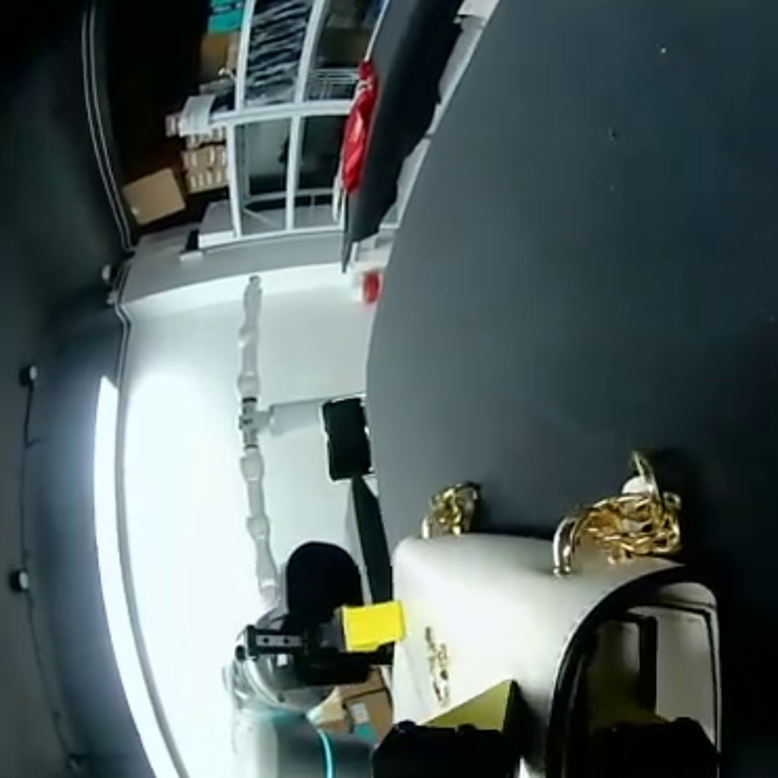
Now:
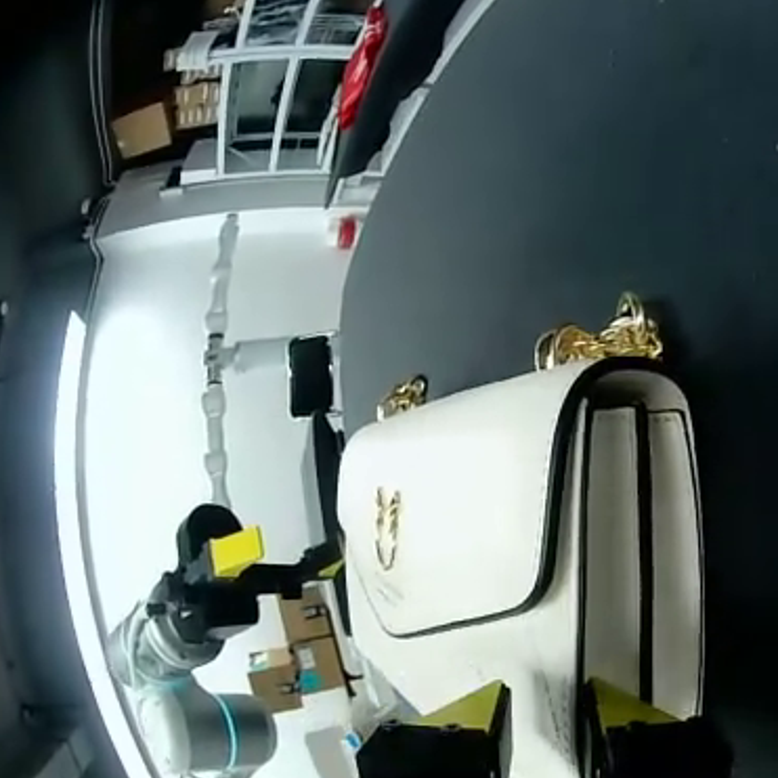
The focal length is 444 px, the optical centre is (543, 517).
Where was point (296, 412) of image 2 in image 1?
[335, 475]
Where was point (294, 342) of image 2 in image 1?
[327, 405]
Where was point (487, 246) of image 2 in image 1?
[505, 364]
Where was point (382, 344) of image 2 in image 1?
[411, 439]
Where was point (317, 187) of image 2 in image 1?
[335, 244]
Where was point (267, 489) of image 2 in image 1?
hidden
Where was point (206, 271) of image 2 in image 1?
[233, 335]
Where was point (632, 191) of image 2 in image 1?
[665, 330]
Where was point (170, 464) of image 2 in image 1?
[215, 527]
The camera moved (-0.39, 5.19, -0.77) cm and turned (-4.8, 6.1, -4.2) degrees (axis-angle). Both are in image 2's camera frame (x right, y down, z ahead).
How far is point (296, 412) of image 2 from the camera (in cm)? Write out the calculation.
In image 1: (335, 475)
Lens distortion: too large to triangulate
Estimated depth: about 144.4 cm
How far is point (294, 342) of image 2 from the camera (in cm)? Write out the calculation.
In image 1: (327, 405)
Lens distortion: too large to triangulate
Estimated depth: about 140.6 cm
